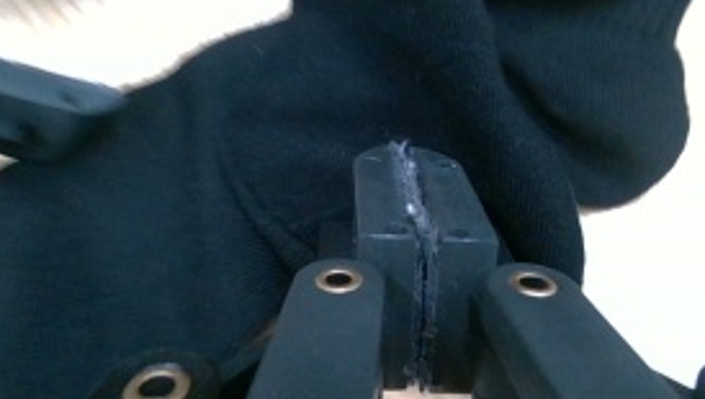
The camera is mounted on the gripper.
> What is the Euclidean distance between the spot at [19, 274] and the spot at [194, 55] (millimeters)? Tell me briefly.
About 67 millimeters, straight-line.
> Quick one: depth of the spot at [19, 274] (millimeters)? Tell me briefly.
The camera is 101 millimeters from the spot at [19, 274].
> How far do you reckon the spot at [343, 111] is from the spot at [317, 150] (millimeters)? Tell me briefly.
I get 11 millimeters.
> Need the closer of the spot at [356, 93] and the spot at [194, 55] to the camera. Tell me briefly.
The spot at [356, 93], by the look of it.
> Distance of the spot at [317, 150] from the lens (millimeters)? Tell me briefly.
The depth is 113 millimeters.
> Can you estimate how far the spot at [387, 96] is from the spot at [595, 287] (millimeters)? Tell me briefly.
I'd say 58 millimeters.
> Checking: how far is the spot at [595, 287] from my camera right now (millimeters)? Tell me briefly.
113 millimeters or so.
